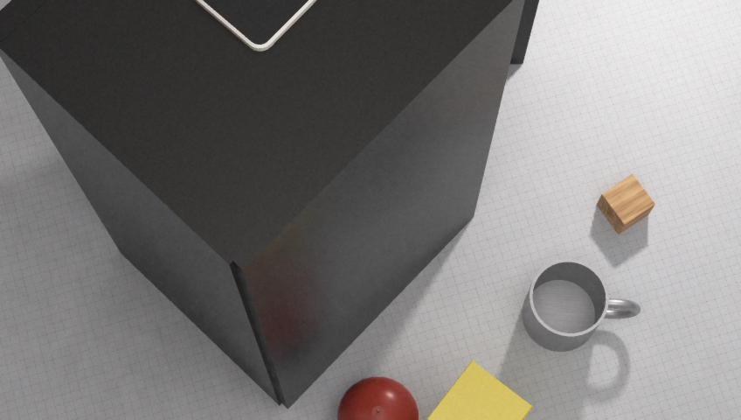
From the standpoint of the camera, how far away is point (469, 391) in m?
1.318

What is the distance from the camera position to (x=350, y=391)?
1466 mm

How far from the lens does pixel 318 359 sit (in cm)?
144.7

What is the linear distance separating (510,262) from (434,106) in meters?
0.517

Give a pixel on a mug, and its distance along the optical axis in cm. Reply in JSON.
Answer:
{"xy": [570, 305], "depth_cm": 154.4}

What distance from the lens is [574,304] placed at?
5.068ft

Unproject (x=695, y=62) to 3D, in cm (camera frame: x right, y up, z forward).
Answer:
(35.1, 15.9, 162.6)

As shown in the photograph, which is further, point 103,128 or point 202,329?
point 202,329

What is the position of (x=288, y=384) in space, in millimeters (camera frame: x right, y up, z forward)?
(-77, -165, 1418)

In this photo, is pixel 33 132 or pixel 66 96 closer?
pixel 66 96

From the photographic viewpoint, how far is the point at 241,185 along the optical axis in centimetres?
99.0

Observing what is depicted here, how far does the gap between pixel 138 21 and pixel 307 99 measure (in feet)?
0.422

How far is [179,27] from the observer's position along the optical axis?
3.353 ft

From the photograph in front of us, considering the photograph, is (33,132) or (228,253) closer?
(228,253)

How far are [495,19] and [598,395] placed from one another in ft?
1.987

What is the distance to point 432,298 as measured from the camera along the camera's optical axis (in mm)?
1551

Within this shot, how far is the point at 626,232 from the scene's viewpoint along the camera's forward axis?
157.1 centimetres

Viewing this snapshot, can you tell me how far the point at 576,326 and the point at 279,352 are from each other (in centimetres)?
39.5
